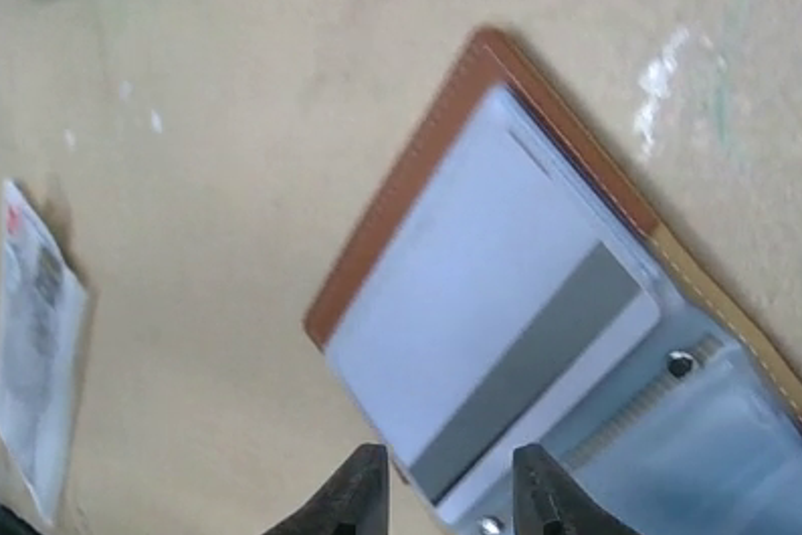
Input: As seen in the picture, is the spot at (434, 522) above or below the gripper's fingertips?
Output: Below.
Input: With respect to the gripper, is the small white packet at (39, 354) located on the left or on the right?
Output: left
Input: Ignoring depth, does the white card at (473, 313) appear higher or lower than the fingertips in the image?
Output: Higher.
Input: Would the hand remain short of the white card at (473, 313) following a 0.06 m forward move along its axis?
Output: No.
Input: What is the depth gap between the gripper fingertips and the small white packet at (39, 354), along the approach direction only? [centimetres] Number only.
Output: 16
